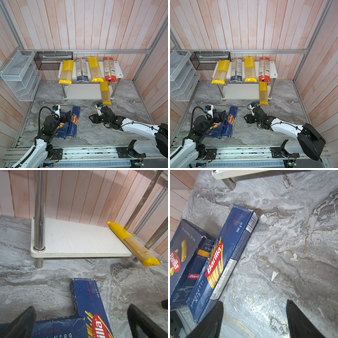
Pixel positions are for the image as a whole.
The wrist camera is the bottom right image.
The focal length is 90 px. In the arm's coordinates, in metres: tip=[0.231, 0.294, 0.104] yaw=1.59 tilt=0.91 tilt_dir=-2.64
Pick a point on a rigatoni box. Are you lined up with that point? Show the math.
Rigatoni box: at (173, 263)
Where the gripper would land if lowered vertically: (278, 296)
Error right in the picture ≈ -0.248 m
Error up in the picture ≈ 0.071 m
Picture right, in the arm's axes = (cos(yaw), sin(yaw)) = (cos(1.59), sin(1.59)) = (-0.019, 1.000)
Picture up, in the arm's axes = (-sin(yaw), cos(yaw)) = (-1.000, -0.019)
Move = error right · picture right + error up · picture up = -0.248 · (-0.019, 1.000) + 0.071 · (-1.000, -0.019) = (-0.066, -0.249) m
Goal = tip + move = (0.231, 0.294) + (-0.066, -0.249) = (0.165, 0.045) m
Distance to move = √((-0.066)² + (-0.249)²) = 0.258 m
Lined up (within 0.02 m)? 0.258 ≥ 0.02, so no
